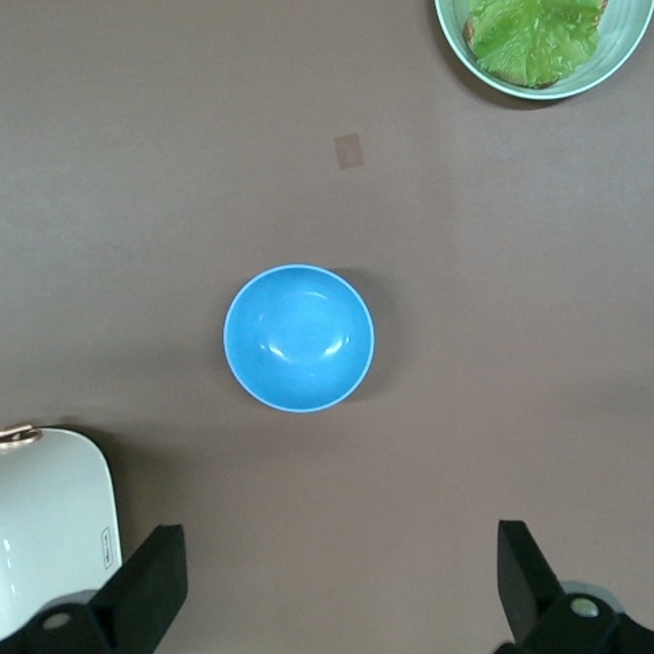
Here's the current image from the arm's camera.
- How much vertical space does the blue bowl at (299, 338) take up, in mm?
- 47 mm
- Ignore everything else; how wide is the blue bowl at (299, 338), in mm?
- 136 mm
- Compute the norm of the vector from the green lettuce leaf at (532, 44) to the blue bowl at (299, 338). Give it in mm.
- 339 mm
